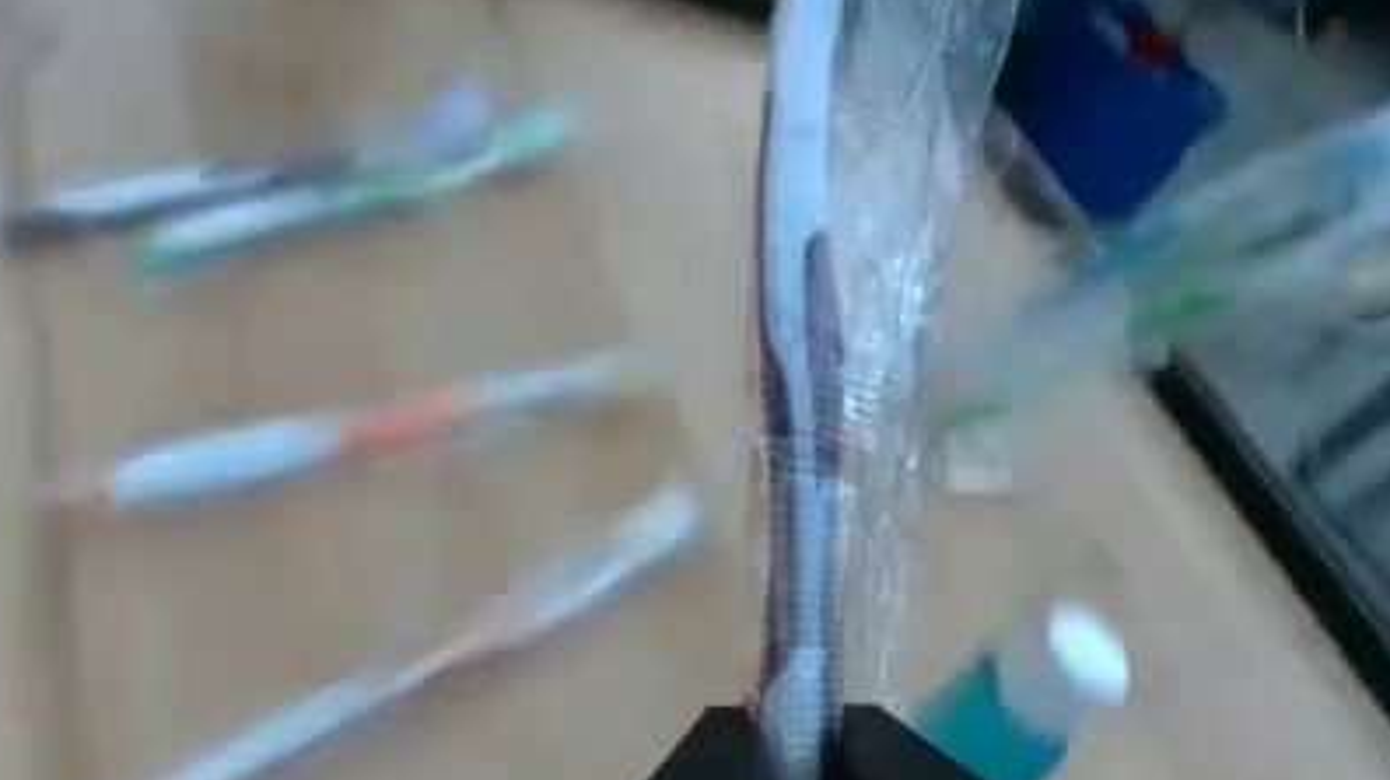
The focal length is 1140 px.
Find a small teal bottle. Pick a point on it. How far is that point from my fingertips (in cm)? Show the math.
Where the fingertips would meet: at (790, 751), depth: about 10.9 cm
Small teal bottle: at (999, 715), depth: about 26.4 cm
Ahead = object depth - fingertip depth = 26.4 - 10.9 = 15.5 cm
Right of the fingertips: about 6.4 cm
Down from the fingertips: about 1.8 cm
Distance = sqrt(ahead^2 + right^2 + down^2) = sqrt(15.5^2 + 6.4^2 + 1.8^2) = 16.9 cm
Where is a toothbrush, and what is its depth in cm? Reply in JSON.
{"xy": [236, 459], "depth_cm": 28.6}
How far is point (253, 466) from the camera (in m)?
0.29
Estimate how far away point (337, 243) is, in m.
0.36
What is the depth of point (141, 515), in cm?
27.1
